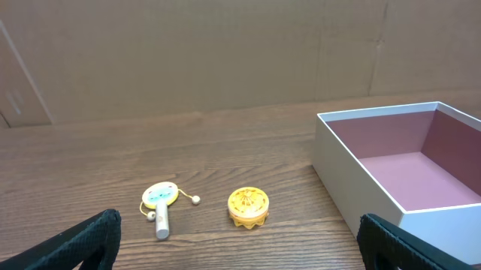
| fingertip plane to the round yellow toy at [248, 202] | 17 centimeters |
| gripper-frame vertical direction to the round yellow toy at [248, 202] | down |
